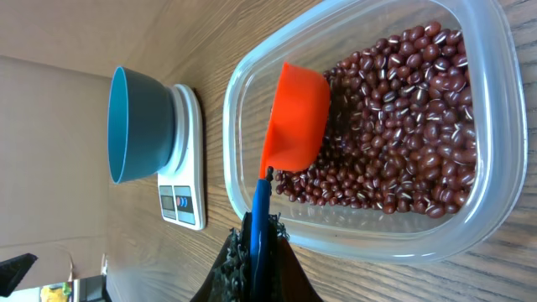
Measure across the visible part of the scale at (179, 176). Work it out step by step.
Real size ≈ 21.2 cm
Edges: (178, 85), (182, 225)
Size in pixels = √((182 - 178)² + (225 - 85)²) = 140 px
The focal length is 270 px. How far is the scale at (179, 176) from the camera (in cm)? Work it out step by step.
Depth = focal length × real size / size in pixels = 270 × 21.2 / 140 = 40.9 cm
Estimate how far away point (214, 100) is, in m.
0.376
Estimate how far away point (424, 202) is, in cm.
12.8
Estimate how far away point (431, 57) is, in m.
0.120
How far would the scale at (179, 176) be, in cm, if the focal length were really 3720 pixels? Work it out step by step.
Depth = focal length × real size / size in pixels = 3720 × 21.2 / 140 = 563.3 cm
